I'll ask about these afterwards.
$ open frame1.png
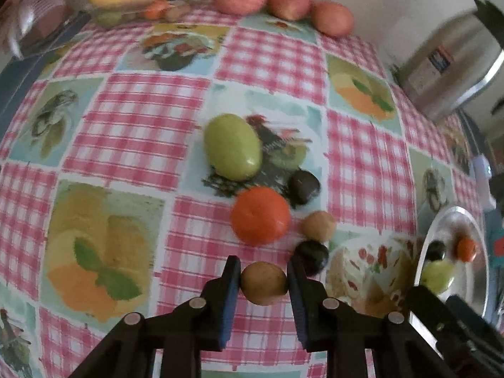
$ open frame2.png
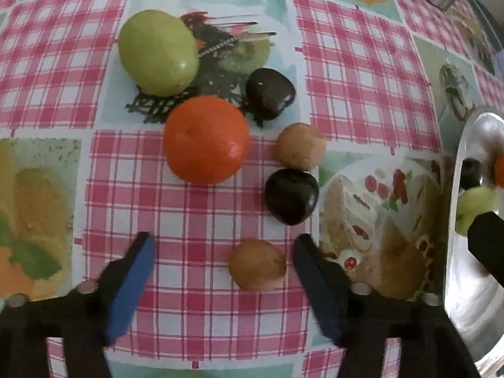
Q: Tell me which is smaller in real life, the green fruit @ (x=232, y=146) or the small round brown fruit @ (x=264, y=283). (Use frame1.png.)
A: The small round brown fruit.
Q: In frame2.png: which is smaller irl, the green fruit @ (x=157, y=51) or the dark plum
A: The dark plum.
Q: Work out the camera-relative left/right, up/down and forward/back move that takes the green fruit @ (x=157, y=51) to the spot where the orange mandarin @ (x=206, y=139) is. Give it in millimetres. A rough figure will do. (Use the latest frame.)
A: Right: 23 mm; down: 41 mm; back: 5 mm.
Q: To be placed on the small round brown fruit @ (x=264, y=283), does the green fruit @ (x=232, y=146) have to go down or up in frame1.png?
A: Down.
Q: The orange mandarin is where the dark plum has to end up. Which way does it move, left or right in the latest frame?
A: Left.
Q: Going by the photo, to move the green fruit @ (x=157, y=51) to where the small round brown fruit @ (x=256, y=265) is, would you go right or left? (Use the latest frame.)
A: Right.
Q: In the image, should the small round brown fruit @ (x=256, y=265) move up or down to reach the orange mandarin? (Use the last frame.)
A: Up.
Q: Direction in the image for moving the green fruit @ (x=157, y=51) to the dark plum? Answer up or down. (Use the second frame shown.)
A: Down.
